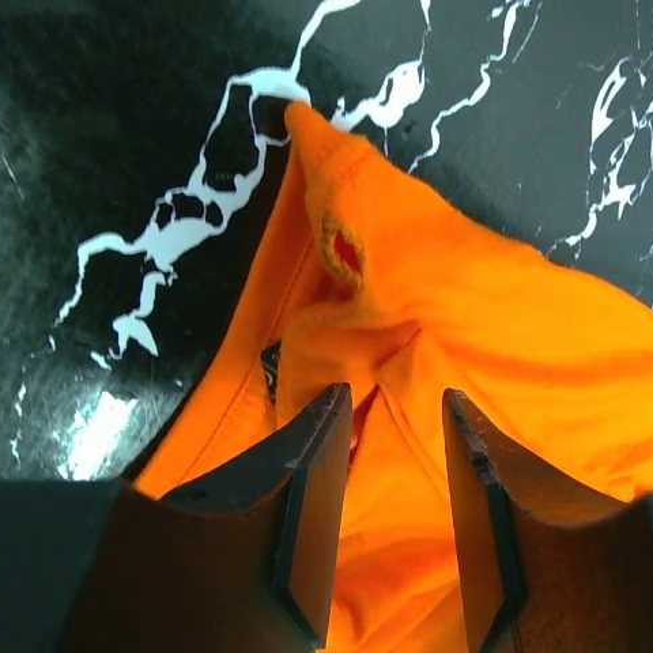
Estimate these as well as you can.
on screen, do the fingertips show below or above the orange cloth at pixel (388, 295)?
below

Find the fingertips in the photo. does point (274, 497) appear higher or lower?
lower

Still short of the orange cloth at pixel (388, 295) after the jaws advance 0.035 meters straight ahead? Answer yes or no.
no

